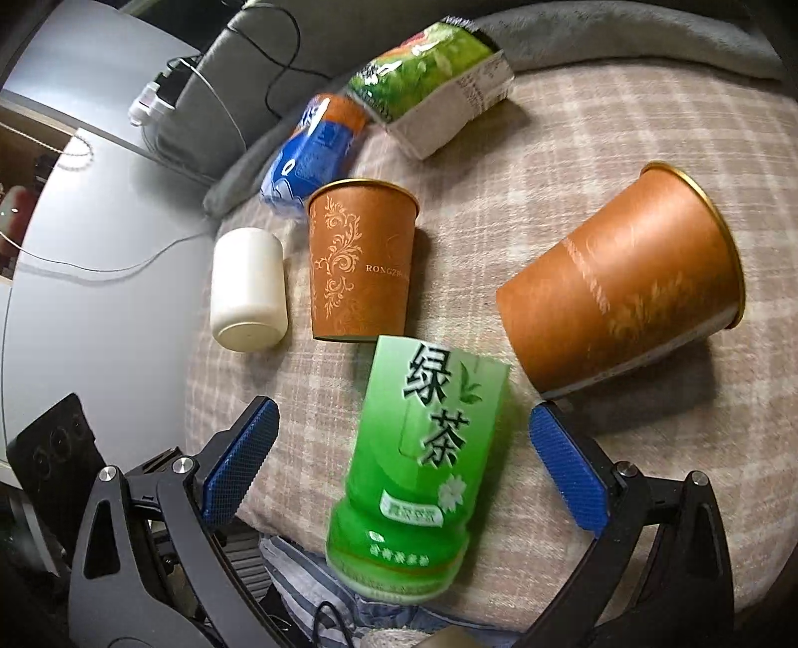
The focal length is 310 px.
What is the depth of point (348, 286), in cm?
15.1
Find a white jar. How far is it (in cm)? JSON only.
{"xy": [247, 289], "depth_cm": 22.2}
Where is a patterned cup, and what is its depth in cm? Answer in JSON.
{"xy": [361, 262], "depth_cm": 15.2}
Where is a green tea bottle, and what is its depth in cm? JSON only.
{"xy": [424, 463], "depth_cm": 10.0}
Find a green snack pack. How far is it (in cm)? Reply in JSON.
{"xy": [434, 84], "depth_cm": 14.6}
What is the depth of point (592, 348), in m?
0.083
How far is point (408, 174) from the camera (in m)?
0.223
